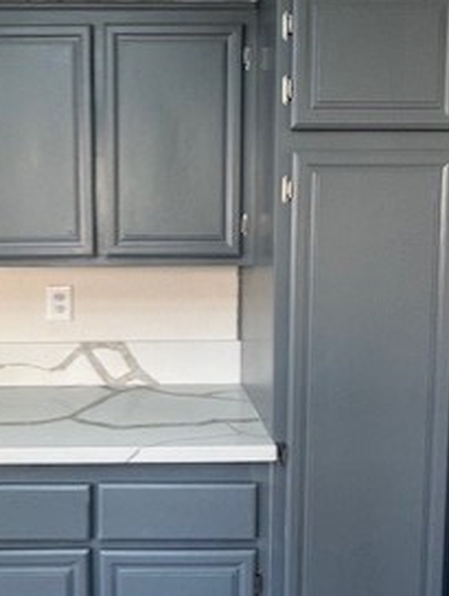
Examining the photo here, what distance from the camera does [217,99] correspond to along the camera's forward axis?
2.09m

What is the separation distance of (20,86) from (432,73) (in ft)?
3.74

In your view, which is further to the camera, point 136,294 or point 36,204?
point 136,294

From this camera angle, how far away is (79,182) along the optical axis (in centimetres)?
208

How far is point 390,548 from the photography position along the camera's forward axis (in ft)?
6.38

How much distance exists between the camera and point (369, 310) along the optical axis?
6.15ft

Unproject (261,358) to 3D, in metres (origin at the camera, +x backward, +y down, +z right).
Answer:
(-2.10, 0.18, 0.10)

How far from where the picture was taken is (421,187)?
1851 mm

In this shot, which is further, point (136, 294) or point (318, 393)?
point (136, 294)

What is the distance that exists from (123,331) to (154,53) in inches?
37.2

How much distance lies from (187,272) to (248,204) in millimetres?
422

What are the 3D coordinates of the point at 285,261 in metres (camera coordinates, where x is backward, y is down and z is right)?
(-1.85, -0.10, 0.15)

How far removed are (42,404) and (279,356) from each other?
0.84 m

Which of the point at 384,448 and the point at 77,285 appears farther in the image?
the point at 77,285

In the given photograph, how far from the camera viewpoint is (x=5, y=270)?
2.40 meters

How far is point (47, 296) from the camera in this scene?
2.41 metres

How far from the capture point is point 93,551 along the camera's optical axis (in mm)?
1902

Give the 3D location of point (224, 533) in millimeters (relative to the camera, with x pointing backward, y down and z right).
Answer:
(-1923, 632, -7)

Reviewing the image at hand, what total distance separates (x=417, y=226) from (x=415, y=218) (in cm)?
2

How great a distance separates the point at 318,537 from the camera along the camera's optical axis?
1927mm

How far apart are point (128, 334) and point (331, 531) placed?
0.95 metres
